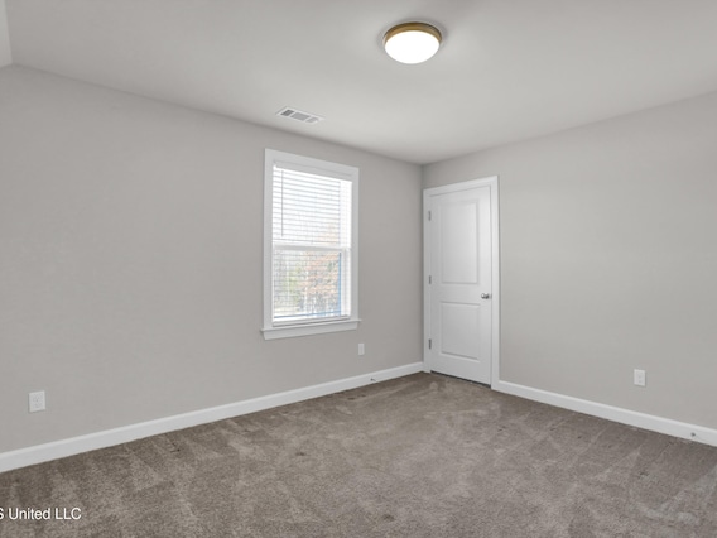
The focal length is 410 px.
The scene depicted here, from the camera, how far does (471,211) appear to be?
4.55 metres

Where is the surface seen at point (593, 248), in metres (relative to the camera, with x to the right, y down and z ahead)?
(2.08, -0.18, 3.56)

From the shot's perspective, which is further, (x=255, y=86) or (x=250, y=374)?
(x=250, y=374)

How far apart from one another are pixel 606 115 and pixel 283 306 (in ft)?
10.7

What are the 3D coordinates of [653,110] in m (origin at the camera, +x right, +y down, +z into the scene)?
(2.34, -1.26, 3.19)

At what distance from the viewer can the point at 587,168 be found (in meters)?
3.59

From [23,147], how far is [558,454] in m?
4.04

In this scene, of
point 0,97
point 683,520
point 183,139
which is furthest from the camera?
point 183,139

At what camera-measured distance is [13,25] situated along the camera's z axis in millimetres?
2291

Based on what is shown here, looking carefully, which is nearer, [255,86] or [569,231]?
[255,86]

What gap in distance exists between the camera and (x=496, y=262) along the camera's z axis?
169 inches

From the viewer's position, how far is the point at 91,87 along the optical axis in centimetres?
298

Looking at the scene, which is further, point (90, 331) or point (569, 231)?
point (569, 231)

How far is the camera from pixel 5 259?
2669 mm

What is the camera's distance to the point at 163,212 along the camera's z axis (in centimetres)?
326

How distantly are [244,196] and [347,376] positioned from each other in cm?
209

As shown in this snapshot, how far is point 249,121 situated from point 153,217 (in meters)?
1.18

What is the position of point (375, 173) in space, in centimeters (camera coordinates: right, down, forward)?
(20, -107, 465)

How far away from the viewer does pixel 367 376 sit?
14.8 ft

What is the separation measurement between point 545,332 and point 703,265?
4.48 ft

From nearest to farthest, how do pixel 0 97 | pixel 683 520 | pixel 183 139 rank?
pixel 683 520
pixel 0 97
pixel 183 139

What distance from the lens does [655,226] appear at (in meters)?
3.18

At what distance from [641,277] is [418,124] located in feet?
7.41
